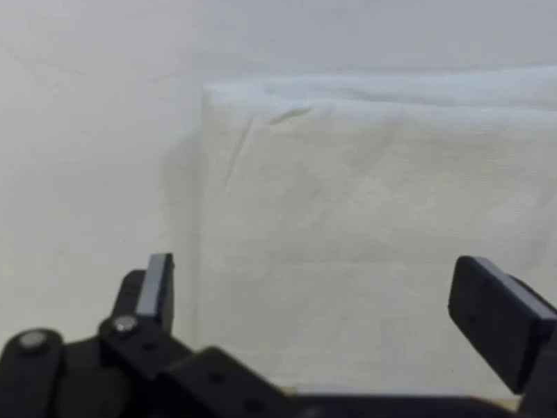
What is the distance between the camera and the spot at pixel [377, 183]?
Around 23.7 centimeters
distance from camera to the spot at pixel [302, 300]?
Around 24.9 centimeters
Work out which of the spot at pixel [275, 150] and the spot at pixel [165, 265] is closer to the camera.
The spot at pixel [165, 265]
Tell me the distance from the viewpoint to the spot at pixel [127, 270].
Around 24.6 centimeters
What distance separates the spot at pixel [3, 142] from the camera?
Around 22.9 centimeters
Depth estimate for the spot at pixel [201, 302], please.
Around 24.7 centimeters
